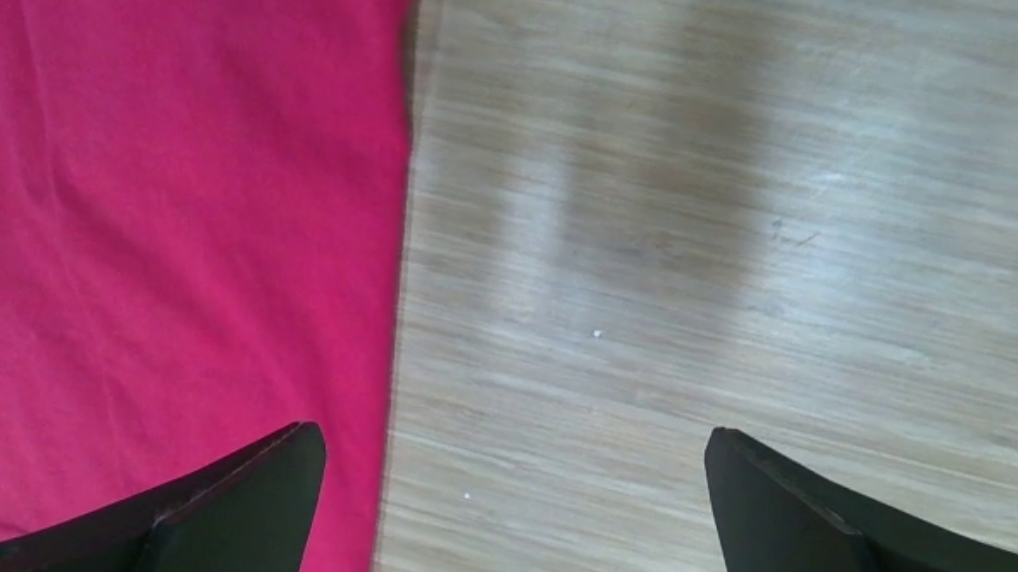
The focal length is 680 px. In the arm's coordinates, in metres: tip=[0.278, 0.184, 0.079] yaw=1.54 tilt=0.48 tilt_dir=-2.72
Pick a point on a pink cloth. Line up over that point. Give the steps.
Pink cloth: pixel (186, 123)
Spot straight below the gripper: (559, 327)
Gap right in the image ≈ -0.113 m
Gap up in the image ≈ 0.058 m
Image right, in the arm's axes = (cos(yaw), sin(yaw)) = (cos(1.54), sin(1.54)) = (0.031, 1.000)
Image up, in the arm's axes = (-sin(yaw), cos(yaw)) = (-1.000, 0.031)
Move = gap right * image right + gap up * image up = -0.113 * (0.031, 1.000) + 0.058 * (-1.000, 0.031) = (-0.062, -0.111) m
New position = tip + move = (0.278, 0.184) + (-0.062, -0.111) = (0.216, 0.073) m
Length of the move = sqrt((-0.062)^2 + (-0.111)^2) = 0.127 m
Lined up before moving (within 0.02 m)? 0.127 >= 0.02, so no
